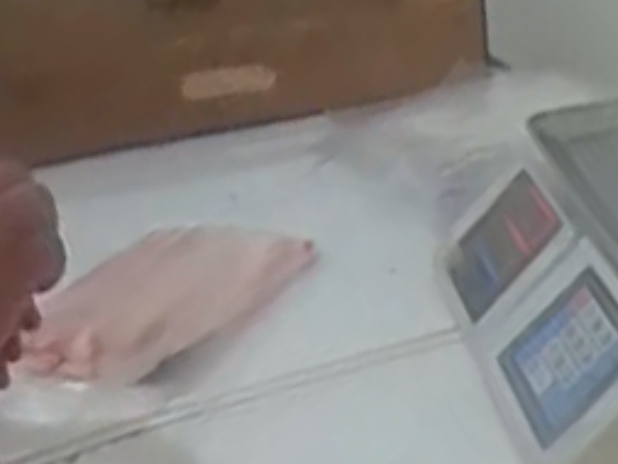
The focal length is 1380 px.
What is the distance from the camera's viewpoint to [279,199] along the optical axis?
1.439 metres

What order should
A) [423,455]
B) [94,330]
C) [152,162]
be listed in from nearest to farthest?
[423,455] → [94,330] → [152,162]

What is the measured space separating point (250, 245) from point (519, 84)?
0.373 metres

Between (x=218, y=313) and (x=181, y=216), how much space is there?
1.100ft

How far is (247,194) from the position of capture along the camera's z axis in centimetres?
145.1

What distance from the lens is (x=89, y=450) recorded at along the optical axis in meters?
0.962

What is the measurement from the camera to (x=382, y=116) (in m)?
1.454

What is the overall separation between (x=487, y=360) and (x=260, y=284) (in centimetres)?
25.5

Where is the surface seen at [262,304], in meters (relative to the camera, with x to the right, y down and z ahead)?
(-0.038, 0.059, 1.135)

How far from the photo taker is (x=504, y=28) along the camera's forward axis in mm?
1981

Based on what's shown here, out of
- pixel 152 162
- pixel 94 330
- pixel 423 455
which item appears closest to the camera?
pixel 423 455

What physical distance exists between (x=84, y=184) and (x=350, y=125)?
11.21 inches

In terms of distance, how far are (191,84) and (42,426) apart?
1.787 feet

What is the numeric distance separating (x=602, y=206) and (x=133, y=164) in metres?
0.690

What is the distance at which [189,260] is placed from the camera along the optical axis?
1.145 meters

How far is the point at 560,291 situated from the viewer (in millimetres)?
913

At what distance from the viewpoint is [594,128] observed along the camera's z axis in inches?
41.03

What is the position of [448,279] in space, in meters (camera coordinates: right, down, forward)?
(0.109, 0.037, 1.074)

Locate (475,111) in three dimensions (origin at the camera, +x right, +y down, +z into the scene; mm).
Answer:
(165, -120, 1358)

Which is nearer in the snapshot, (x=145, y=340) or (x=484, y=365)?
(x=484, y=365)

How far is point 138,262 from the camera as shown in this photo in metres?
1.170

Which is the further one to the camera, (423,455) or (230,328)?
(230,328)

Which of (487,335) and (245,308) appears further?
(245,308)
